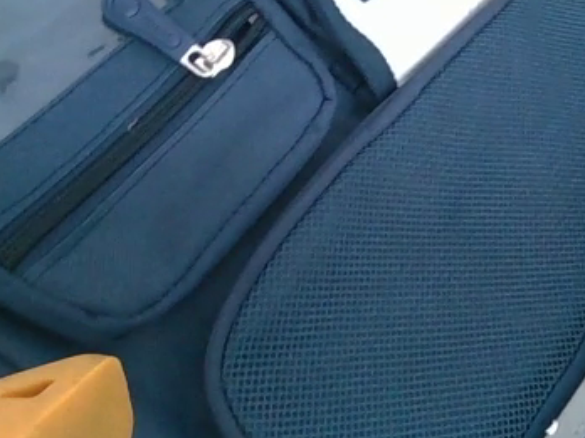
Which way, right or left in the camera's view, would the grey strip located at <569, 432> move if kicked on the side turned toward the zipper teeth located at <10, 247>?
right
A gripper sweeps horizontally across the image from the right edge to the left edge. Which does it pass first, the zipper teeth located at <10, 247> or the grey strip located at <569, 432>?
the grey strip
If y counts upward from the bottom of the image, does max(y of the zipper teeth located at <10, 247>, y of the grey strip located at <569, 432>) equal the y of the zipper teeth located at <10, 247>?
yes
